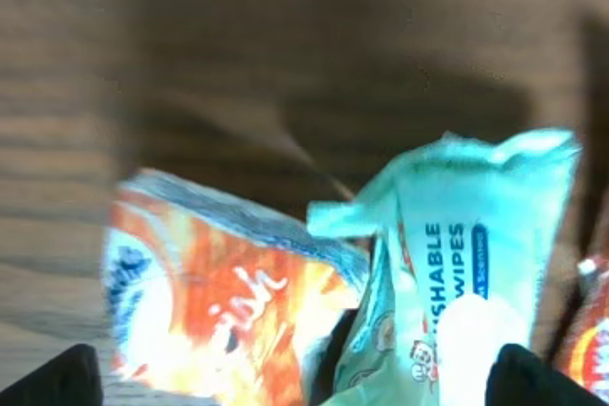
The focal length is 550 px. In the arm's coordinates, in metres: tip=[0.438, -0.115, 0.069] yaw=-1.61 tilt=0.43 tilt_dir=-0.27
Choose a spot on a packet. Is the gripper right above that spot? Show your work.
Packet: at (231, 290)
Spot straight below the gripper: (273, 312)
Error right in the picture ≈ -0.010 m
Error up in the picture ≈ 0.006 m
Picture right, in the arm's axes = (cos(yaw), sin(yaw)) = (cos(-1.61), sin(-1.61)) = (-0.039, -0.999)
Picture up, in the arm's axes = (-sin(yaw), cos(yaw)) = (0.999, -0.039)
Move = error right × picture right + error up × picture up = -0.010 × (-0.039, -0.999) + 0.006 × (0.999, -0.039) = (0.006, 0.010) m
New position = tip + move = (0.438, -0.115) + (0.006, 0.010) = (0.444, -0.105) m
Distance to move = √(0.006² + 0.010²) = 0.012 m
Lined up (within 0.02 m)? 0.012 < 0.02, so yes
